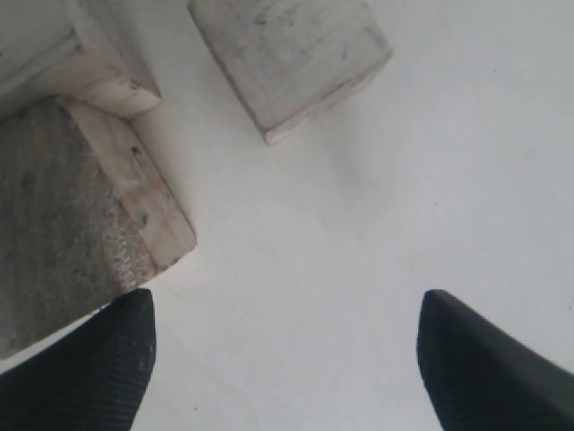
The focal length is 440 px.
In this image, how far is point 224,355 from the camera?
0.166 metres

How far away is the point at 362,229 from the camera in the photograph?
16.3cm

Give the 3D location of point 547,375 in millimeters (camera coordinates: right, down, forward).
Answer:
(46, 31, 78)

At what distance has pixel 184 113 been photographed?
0.530ft

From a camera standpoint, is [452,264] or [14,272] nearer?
[14,272]

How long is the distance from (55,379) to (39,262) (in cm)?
2.6

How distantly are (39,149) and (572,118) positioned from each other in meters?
0.174

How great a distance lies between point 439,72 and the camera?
0.533 ft

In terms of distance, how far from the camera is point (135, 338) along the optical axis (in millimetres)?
96

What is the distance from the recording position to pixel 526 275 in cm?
16.5

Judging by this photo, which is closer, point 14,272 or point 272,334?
point 14,272

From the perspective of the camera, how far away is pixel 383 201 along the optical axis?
163 mm

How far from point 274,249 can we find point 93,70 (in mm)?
92

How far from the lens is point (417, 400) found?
168mm

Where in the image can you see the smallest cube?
(288, 54)

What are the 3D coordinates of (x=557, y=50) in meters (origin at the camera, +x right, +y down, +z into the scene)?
(0.099, -0.053, 0.163)

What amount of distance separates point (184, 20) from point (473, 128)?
112mm
